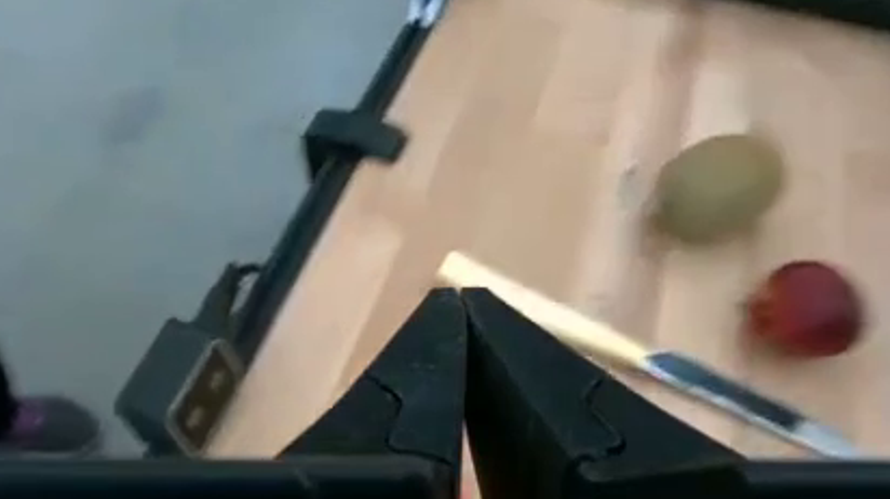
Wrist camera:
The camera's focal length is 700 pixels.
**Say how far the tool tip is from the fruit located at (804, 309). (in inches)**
11.2 in

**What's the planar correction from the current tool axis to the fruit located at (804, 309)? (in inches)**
7.2 in right / 4.2 in down

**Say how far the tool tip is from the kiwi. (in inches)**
11.9 in

